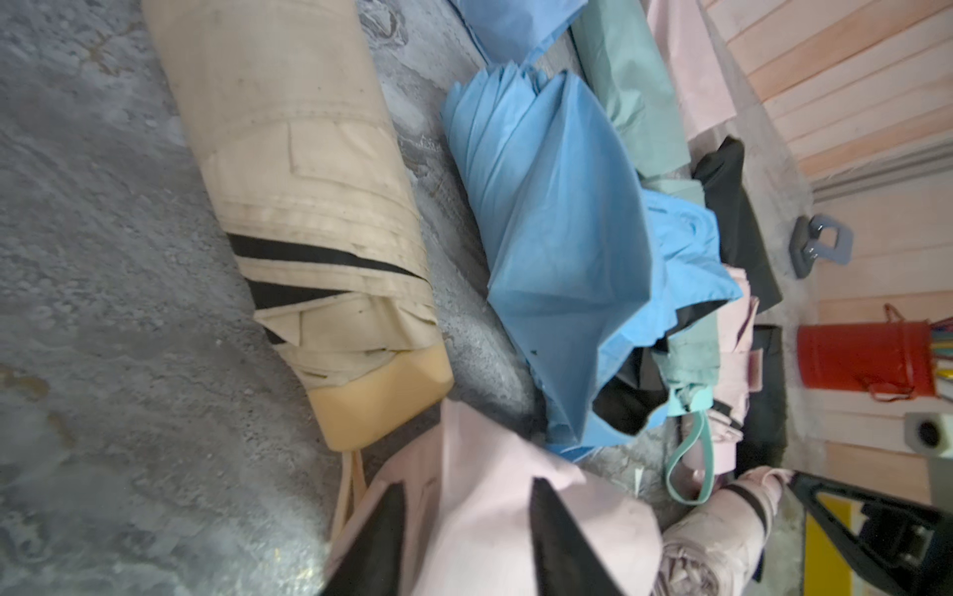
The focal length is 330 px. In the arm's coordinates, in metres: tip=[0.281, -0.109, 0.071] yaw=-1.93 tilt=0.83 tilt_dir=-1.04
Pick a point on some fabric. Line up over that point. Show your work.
Fabric: pixel (269, 67)
Spot straight below the gripper: (390, 447)
Offset right in the picture ≈ -0.056 m
Offset up in the picture ≈ 0.109 m
Picture right, in the arm's axes = (cos(yaw), sin(yaw)) = (cos(-1.93), sin(-1.93)) = (-0.352, -0.936)
Picture up, in the arm's axes = (-sin(yaw), cos(yaw)) = (0.936, -0.352)
Move = offset right × picture right + offset up × picture up = -0.056 × (-0.352, -0.936) + 0.109 × (0.936, -0.352) = (0.122, 0.014) m
Goal = tip + move = (0.281, -0.109) + (0.122, 0.014) = (0.403, -0.095) m
Distance to move = √(0.122² + 0.014²) = 0.123 m
Lined up already (within 0.02 m)? 0.123 ≥ 0.02, so no
